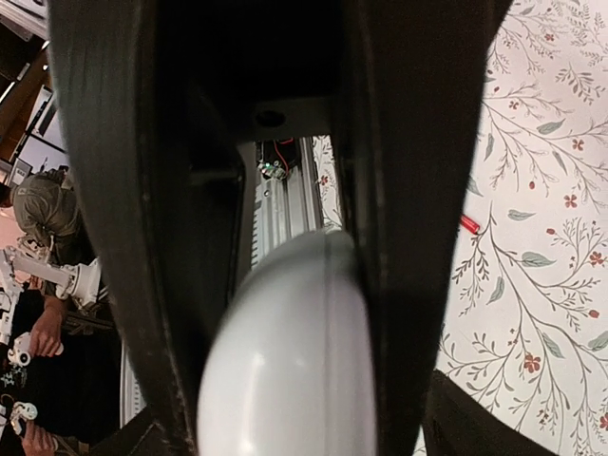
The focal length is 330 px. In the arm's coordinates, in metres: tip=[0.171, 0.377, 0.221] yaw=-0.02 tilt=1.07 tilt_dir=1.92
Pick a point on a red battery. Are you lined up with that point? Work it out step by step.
Red battery: at (469, 224)
Going straight down, the gripper lands at: (445, 384)
Error right in the image ≈ 0.051 m
Error up in the image ≈ 0.140 m
Image right, in the arm's axes = (cos(yaw), sin(yaw)) = (cos(-0.02), sin(-0.02)) = (1.000, -0.020)
Image up, in the arm's axes = (-sin(yaw), cos(yaw)) = (0.020, 1.000)
Move = error right * image right + error up * image up = 0.051 * (1.000, -0.020) + 0.140 * (0.020, 1.000) = (0.054, 0.139) m
Goal = tip + move = (0.171, 0.377) + (0.054, 0.139) = (0.225, 0.516) m
Length of the move = sqrt(0.054^2 + 0.139^2) = 0.149 m
Lined up (within 0.02 m)? 0.149 >= 0.02, so no
